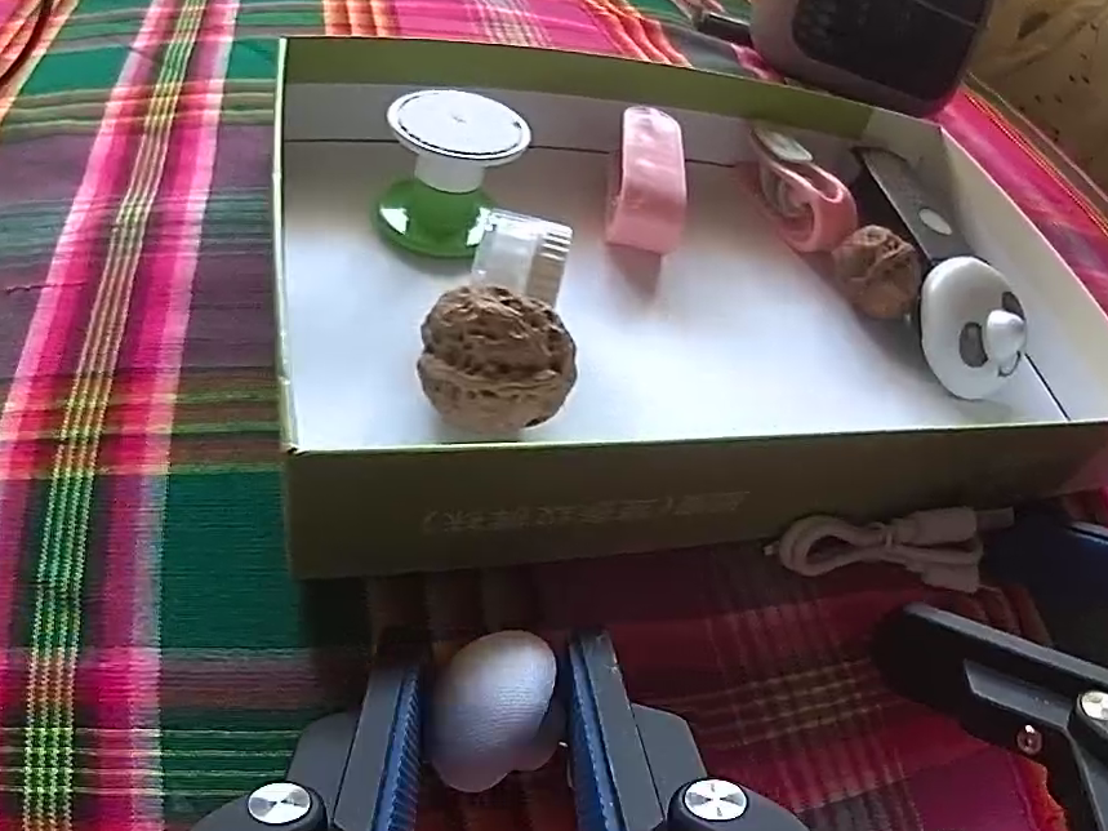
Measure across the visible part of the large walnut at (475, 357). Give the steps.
True span ~ 2.9 cm
Opposite edges: (422, 353), (574, 367)
Apparent span = sqrt((574 - 422)**2 + (367 - 353)**2) = 153 px
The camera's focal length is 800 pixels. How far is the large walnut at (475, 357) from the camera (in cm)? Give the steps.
Distance = focal length * true span / apparent span = 800 * 2.9 / 153 = 15.2 cm
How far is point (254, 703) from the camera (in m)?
0.120
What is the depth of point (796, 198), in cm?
22.1
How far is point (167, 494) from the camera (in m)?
0.141
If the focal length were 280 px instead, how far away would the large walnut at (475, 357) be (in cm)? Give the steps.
Distance = focal length * true span / apparent span = 280 * 2.9 / 153 = 5.3 cm
